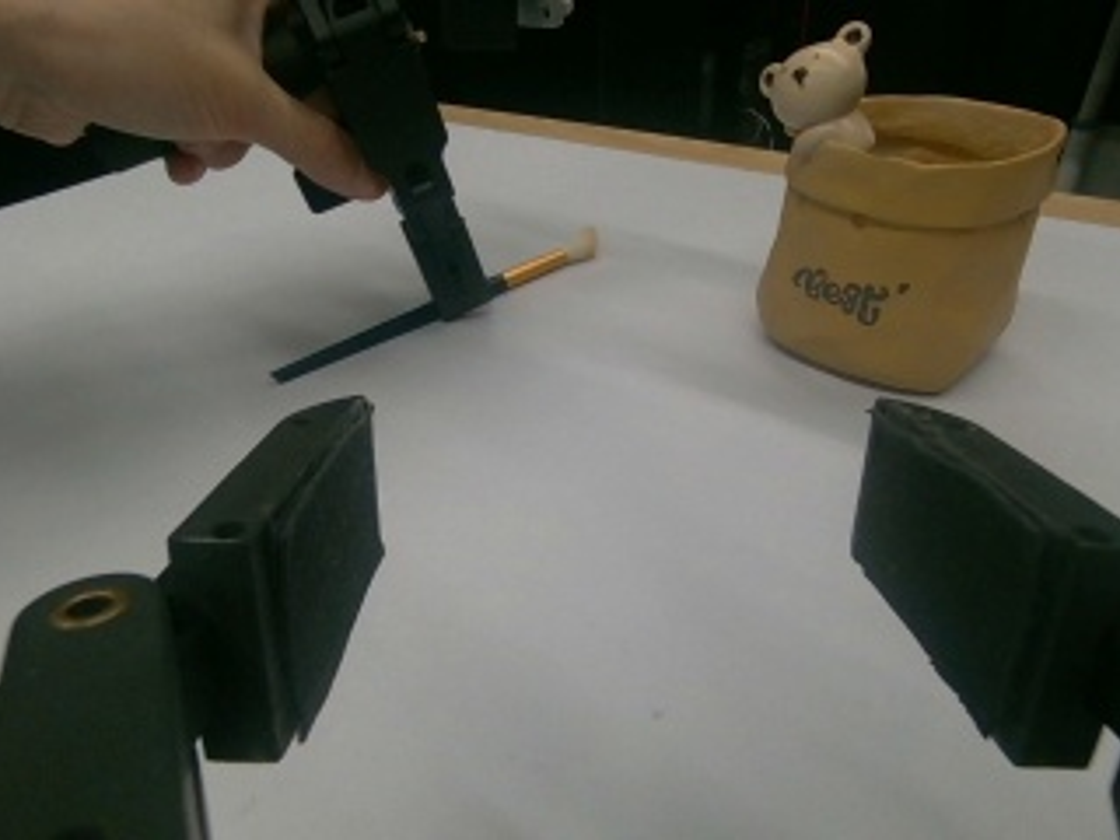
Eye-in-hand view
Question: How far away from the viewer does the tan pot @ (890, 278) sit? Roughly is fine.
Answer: The tan pot @ (890, 278) is at a depth of 23 cm.

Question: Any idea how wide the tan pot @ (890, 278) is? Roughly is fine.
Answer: The real-world width of the tan pot @ (890, 278) is close to 7 cm.

